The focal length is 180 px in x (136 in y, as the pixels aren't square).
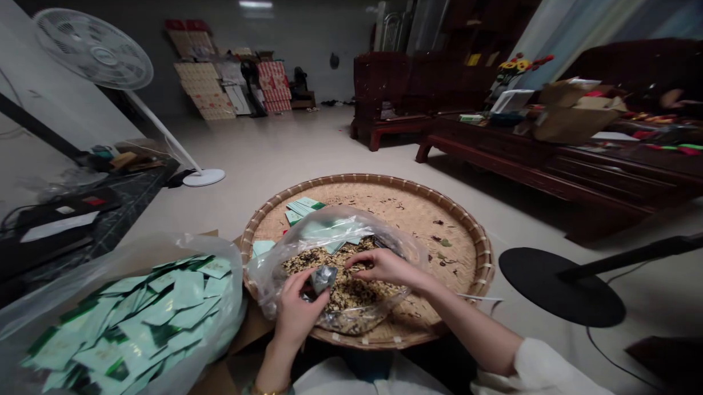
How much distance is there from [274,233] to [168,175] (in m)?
1.96

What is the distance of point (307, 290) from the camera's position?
0.37 meters

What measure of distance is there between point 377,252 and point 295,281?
0.16 metres

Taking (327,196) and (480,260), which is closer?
(480,260)

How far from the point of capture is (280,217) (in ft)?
2.13

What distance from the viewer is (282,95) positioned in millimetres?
4162

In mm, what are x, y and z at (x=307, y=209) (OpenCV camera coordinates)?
(-168, 60, 653)

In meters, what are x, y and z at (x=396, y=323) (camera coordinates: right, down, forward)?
(0.090, 0.340, 0.371)

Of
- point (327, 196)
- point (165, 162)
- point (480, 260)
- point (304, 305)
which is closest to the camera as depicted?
point (304, 305)

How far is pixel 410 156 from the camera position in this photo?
6.699ft

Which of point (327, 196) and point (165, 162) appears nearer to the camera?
point (327, 196)

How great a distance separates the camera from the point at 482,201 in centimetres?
149.5

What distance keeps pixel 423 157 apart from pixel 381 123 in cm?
63.6

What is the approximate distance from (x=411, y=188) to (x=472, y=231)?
283 mm

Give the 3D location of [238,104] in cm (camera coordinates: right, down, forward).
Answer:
(-251.5, -274.8, 374.2)

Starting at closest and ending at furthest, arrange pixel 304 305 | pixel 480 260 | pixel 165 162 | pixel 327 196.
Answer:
1. pixel 304 305
2. pixel 480 260
3. pixel 327 196
4. pixel 165 162

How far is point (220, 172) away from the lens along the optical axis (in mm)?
1601

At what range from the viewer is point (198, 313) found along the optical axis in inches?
13.39

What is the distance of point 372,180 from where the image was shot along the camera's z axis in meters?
0.78

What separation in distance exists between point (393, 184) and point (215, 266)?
0.71 m

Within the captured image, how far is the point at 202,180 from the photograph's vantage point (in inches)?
62.56

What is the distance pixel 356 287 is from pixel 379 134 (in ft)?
6.34
